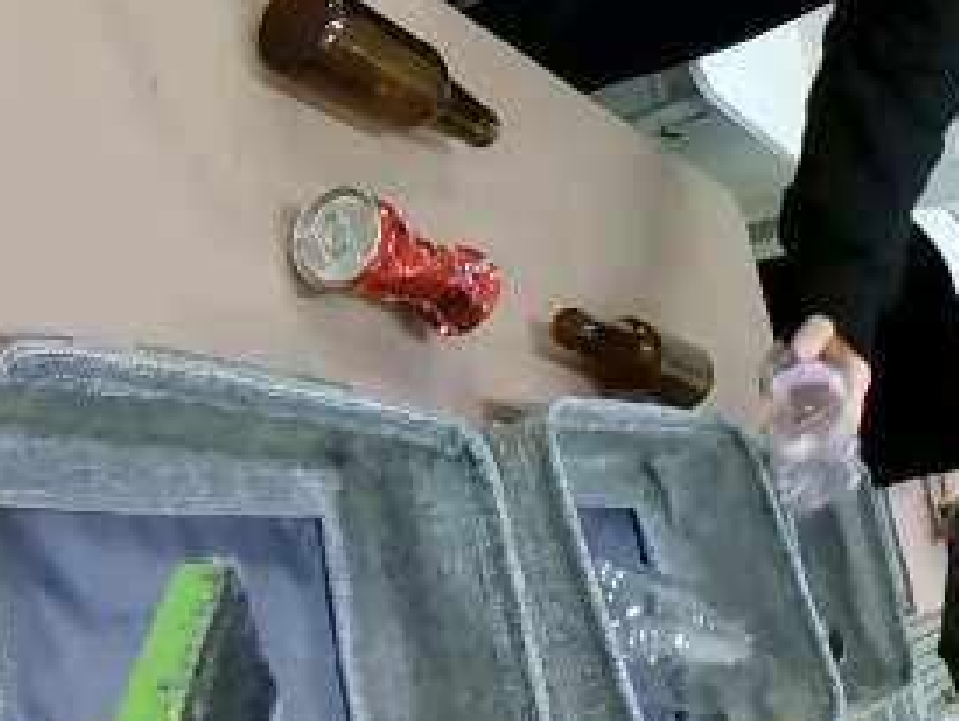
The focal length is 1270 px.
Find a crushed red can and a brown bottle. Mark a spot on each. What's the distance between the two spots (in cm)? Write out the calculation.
Crushed red can: pixel (358, 246), depth ≈ 60.8 cm
Brown bottle: pixel (327, 36), depth ≈ 64.3 cm
Offset in the image plane ≈ 11.0 cm
Depth offset = 64.3 - 60.8 = 3.5 cm
Total distance = sqrt(offset in the image plane^2 + depth offset^2) = sqrt(11.0^2 + 3.5^2) = 11.5 cm
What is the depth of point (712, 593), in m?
0.851
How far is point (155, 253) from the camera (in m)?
0.533
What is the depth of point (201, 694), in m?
0.114
